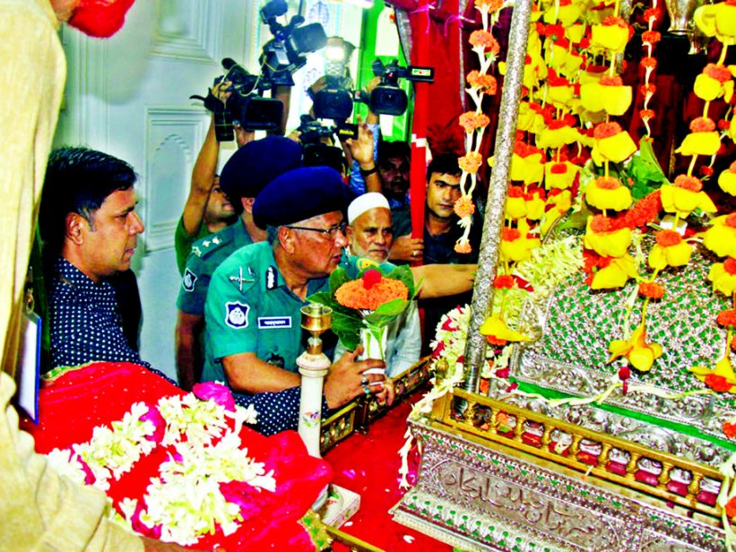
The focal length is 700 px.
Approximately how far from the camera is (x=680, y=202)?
221cm

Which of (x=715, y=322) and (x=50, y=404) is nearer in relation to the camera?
(x=50, y=404)

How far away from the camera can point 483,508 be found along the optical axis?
7.70 feet

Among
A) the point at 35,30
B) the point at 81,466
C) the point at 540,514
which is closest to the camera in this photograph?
the point at 35,30

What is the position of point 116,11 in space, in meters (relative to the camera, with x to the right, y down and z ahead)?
(-0.53, -0.56, 1.47)

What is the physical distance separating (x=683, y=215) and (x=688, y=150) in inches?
9.1

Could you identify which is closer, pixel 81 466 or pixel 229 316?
pixel 81 466

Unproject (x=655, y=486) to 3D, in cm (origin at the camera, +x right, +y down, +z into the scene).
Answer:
(90, 66, 219)

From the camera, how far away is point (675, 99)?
319 cm

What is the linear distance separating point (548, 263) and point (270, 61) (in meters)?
1.42

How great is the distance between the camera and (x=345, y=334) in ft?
9.62

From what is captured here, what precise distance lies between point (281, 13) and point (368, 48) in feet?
2.00

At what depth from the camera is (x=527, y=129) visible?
2.76 metres

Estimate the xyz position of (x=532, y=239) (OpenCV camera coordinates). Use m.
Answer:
(0.65, -0.14, 2.78)

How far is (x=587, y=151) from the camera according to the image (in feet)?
10.6

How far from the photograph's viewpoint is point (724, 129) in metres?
2.56

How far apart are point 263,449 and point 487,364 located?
119 cm

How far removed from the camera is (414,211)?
3.68 m

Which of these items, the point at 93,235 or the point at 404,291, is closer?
the point at 93,235

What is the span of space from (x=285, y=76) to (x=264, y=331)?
1106 mm

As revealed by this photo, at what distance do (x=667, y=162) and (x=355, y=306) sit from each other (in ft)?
5.36

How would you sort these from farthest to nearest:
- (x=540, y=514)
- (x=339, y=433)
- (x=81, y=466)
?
(x=339, y=433), (x=540, y=514), (x=81, y=466)

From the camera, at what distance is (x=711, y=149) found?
2.15m
